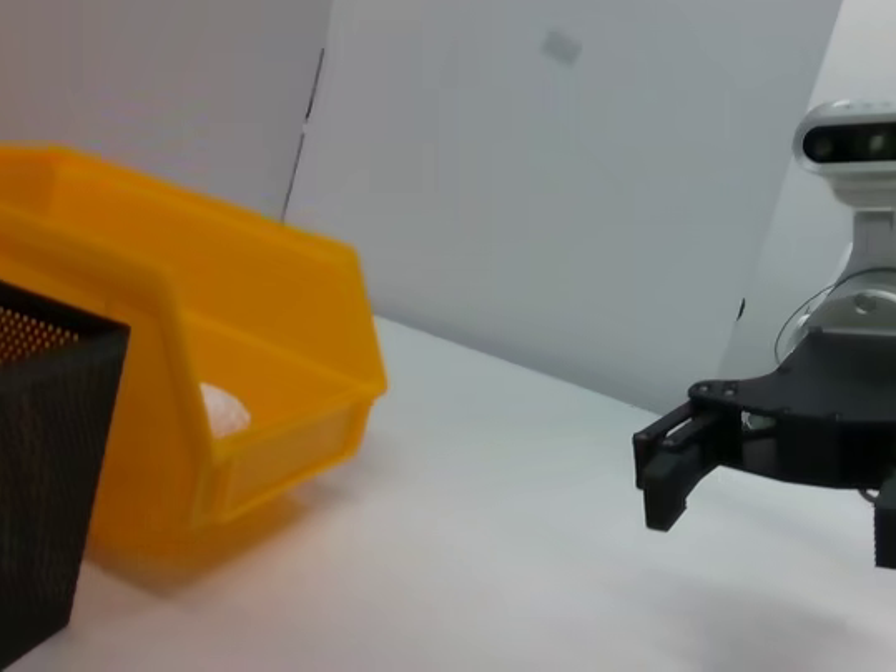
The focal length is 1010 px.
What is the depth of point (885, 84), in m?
2.489
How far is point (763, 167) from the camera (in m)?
0.810
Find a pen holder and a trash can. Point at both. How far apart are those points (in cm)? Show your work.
Pen holder: pixel (45, 454), depth ~ 30.1 cm
Trash can: pixel (243, 358), depth ~ 49.9 cm
Gap across the image ~ 1.3 cm
Depth gap = 49.9 - 30.1 = 19.8 cm
Total distance = sqrt(gap across the image**2 + depth gap**2) = sqrt(1.3**2 + 19.8**2) = 19.8 cm
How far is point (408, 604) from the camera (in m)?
0.420
